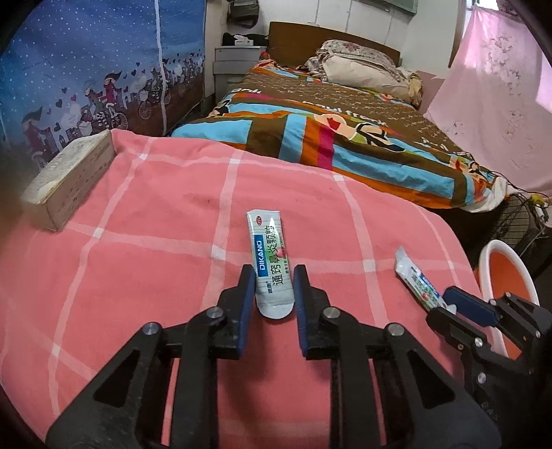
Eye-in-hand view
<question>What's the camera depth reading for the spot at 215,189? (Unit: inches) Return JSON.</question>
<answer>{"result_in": 6.6}</answer>
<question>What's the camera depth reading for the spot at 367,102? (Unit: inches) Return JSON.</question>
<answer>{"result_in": 41.7}</answer>
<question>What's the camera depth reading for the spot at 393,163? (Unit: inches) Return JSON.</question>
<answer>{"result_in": 17.9}</answer>
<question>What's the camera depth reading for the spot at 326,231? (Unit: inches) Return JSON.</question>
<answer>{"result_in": 6.0}</answer>
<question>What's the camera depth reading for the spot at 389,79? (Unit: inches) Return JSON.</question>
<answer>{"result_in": 52.1}</answer>
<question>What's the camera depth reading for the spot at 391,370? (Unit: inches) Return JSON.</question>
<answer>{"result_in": 2.0}</answer>
